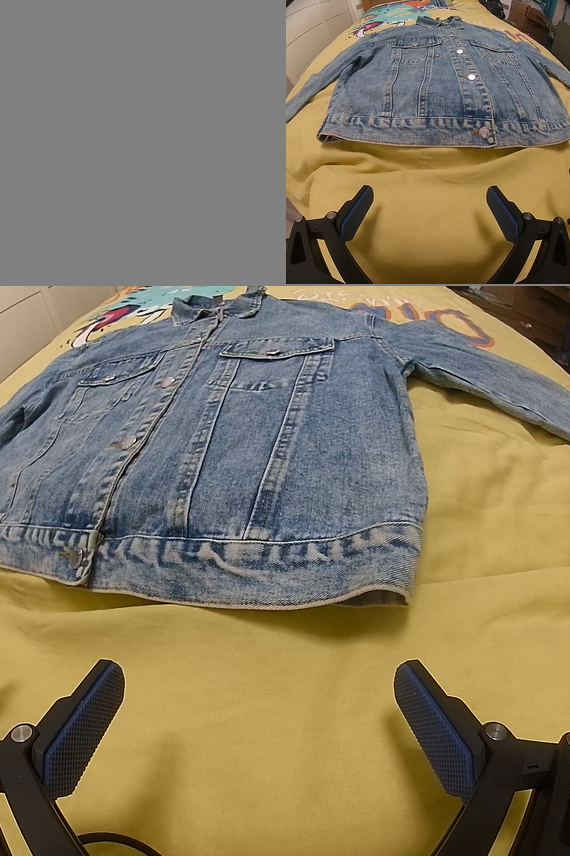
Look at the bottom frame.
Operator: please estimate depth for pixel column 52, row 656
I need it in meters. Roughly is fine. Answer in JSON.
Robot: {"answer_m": 0.18}
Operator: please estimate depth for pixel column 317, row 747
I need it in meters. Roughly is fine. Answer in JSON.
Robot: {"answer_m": 0.13}
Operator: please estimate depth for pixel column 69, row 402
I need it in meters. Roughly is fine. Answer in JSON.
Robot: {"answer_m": 0.31}
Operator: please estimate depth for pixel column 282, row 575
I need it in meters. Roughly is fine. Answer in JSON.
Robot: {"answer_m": 0.17}
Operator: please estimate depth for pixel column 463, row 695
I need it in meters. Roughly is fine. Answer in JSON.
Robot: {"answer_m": 0.14}
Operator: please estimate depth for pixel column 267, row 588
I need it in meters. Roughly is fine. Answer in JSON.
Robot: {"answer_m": 0.17}
